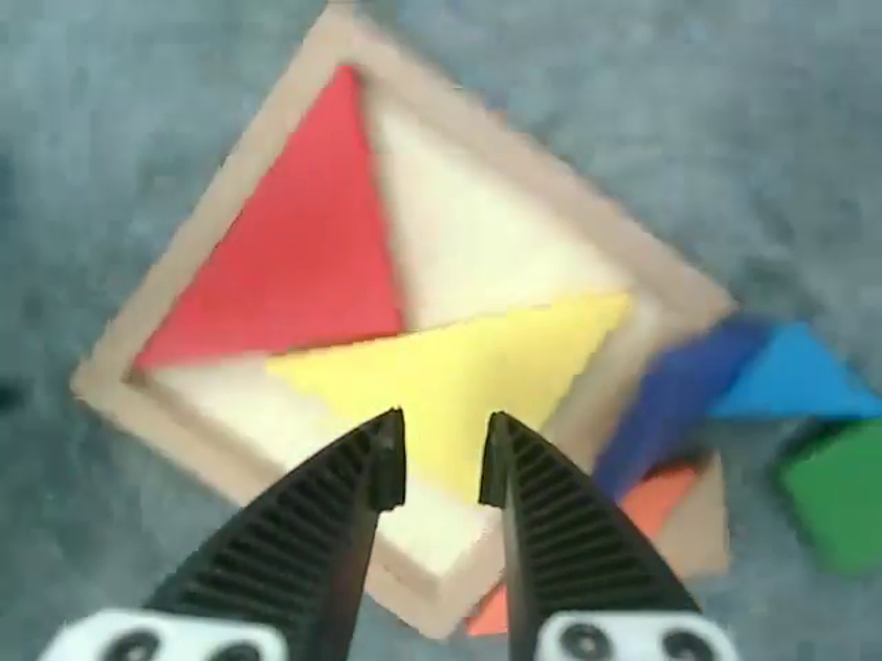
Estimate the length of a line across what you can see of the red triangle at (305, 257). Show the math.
Real size ≈ 5.0 cm
Opposite edges: (241, 213), (403, 325)
Size in pixels = √((403 - 241)² + (325 - 213)²) = 197 px
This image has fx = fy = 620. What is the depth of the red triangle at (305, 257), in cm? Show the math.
Distance from the camera = focal length × real size / size in pixels = 620 × 5.0 / 197 = 15.7 cm
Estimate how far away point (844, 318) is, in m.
0.171
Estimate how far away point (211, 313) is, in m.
0.163
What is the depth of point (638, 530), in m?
0.093
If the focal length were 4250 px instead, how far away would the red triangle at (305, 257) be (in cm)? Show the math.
Distance from the camera = focal length × real size / size in pixels = 4250 × 5.0 / 197 = 107.9 cm
